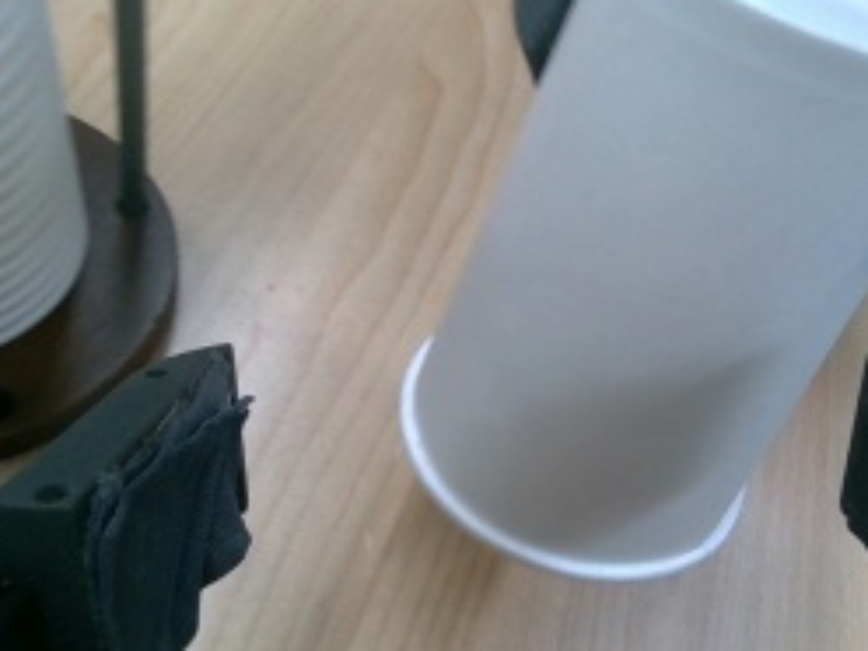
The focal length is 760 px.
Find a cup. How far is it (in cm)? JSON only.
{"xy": [764, 92], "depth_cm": 8.9}
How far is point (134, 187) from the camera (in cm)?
19.2
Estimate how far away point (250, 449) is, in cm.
18.8
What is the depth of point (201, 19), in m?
0.262
